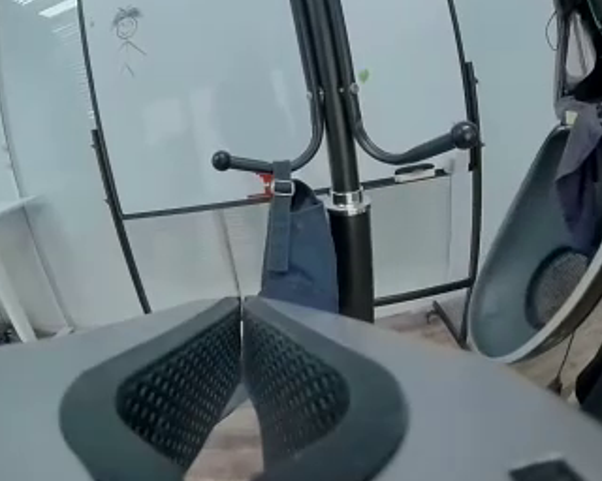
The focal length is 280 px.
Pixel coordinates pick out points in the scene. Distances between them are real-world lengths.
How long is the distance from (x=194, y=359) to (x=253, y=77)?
0.776m

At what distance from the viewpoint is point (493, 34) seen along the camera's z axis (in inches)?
40.23

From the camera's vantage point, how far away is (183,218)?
1.189m

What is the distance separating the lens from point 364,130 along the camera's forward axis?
0.270m

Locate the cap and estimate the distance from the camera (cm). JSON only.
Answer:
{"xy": [298, 247], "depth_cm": 29.7}

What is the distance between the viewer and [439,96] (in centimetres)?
74.0

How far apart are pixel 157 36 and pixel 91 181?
810 mm

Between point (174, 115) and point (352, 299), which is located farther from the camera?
point (174, 115)

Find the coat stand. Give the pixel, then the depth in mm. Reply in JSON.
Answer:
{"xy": [311, 29], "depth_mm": 227}

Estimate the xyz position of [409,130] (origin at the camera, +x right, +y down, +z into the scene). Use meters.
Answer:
(0.324, -0.303, 0.777)

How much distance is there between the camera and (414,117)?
762mm

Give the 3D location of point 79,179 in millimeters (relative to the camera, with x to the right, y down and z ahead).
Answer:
(-1031, -238, 1069)

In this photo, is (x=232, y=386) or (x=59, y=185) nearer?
(x=232, y=386)

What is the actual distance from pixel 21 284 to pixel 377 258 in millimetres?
2060

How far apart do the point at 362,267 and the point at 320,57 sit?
0.236 m

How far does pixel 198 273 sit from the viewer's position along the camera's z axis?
1314mm

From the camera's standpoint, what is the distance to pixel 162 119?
2.352 feet

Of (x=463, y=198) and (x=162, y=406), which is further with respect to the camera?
(x=463, y=198)

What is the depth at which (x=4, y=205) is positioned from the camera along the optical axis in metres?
0.947
